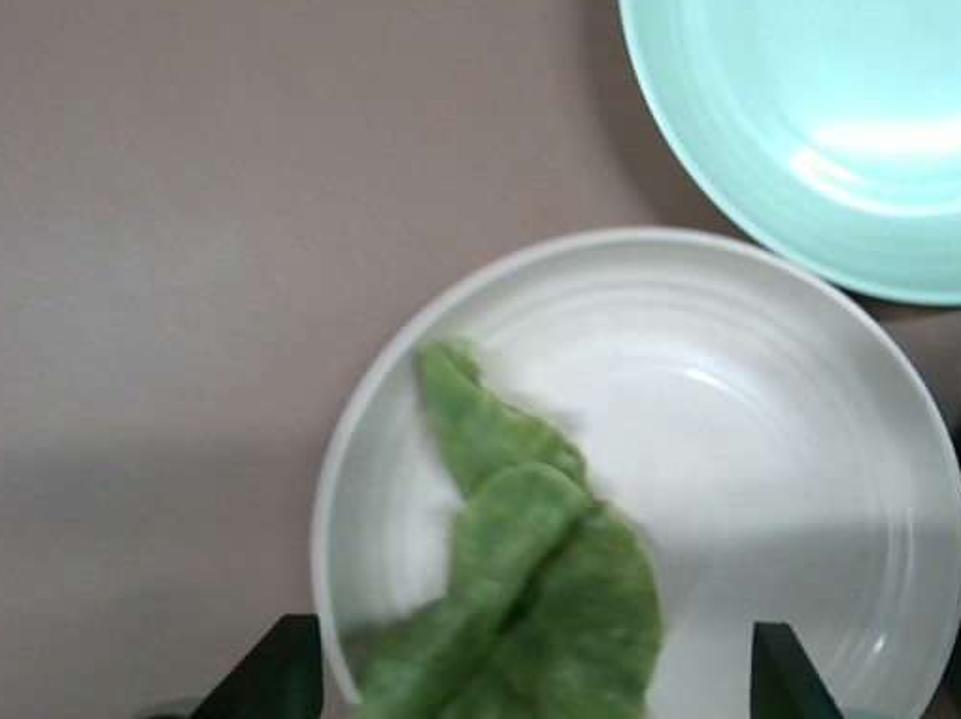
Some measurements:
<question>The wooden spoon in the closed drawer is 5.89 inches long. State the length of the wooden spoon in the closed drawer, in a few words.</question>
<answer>5.89 inches</answer>
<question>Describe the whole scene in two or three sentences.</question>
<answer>A green, leafy item that looks like lettuce lies on a round white plate on a plain brownish-grey surface. Part of a pale mint-green dish is visible in the upper right corner. Two dark gripper tips poke in at the bottom edge.</answer>
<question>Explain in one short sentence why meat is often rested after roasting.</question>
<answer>Resting lets the juices settle back through the meat so that it stays moist when cut.</answer>
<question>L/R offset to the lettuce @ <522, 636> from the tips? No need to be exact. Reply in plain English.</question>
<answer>Roughly 1 centimetre to the left.</answer>
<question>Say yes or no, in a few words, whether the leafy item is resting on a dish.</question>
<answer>Yes, it is.</answer>
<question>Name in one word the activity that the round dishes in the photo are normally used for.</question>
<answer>Eating</answer>
